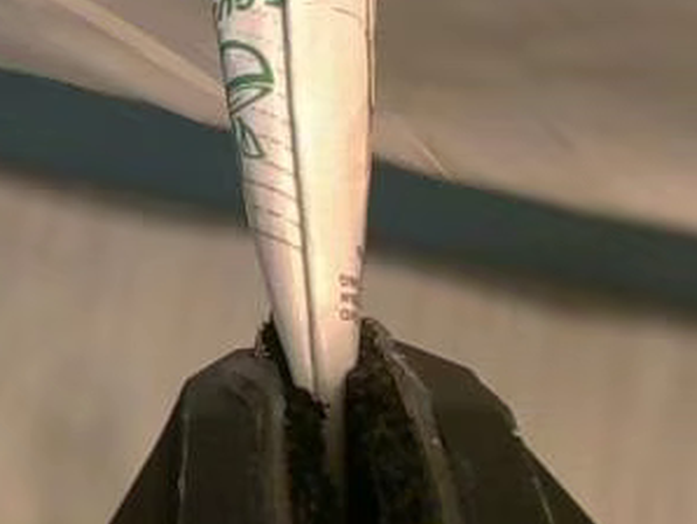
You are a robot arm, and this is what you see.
Point (684, 185) lies at roughly 539 millimetres from the camera.
The flat white printed wrapper at (295, 66) lies at roughly 91 millimetres from the camera.
Point (300, 192) lies at roughly 89 millimetres from the camera.
